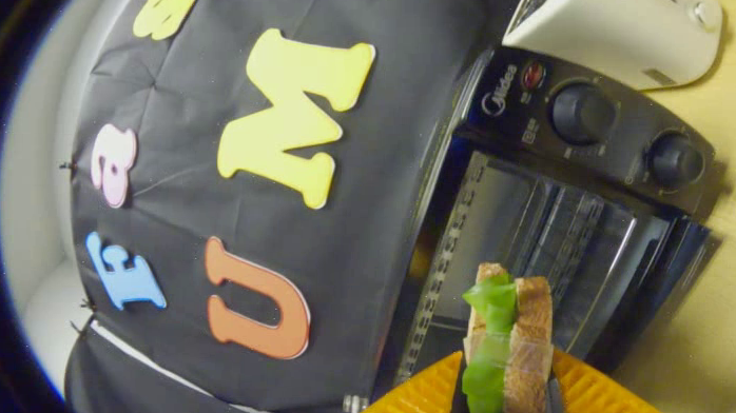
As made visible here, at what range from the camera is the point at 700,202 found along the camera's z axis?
6.54 inches

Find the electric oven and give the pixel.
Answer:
(569,210)

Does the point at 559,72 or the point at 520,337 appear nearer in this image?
the point at 520,337

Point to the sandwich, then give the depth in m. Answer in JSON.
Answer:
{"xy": [506, 368], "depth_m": 0.096}

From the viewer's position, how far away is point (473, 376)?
10.0 centimetres

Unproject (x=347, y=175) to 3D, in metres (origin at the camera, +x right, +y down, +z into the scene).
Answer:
(-0.040, -0.064, 0.636)

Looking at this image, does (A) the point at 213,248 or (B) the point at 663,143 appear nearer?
(B) the point at 663,143

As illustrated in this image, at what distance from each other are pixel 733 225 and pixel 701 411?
0.160m

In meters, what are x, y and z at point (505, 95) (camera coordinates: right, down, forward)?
(0.061, -0.061, 0.144)

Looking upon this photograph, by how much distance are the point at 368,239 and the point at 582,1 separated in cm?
55.2

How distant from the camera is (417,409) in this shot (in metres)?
0.089

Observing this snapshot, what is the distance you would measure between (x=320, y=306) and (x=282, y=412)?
48.6 centimetres

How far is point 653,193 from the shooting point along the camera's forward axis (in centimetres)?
14.8

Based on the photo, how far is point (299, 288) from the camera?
0.707 meters

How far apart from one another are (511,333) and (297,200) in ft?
1.990

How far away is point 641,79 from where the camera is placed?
0.237 metres

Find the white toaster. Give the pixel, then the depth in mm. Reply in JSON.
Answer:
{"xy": [619, 25], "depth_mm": 178}

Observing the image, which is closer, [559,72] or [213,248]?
[559,72]

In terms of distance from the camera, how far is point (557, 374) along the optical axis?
0.093 meters

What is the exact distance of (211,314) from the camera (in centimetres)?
78.4
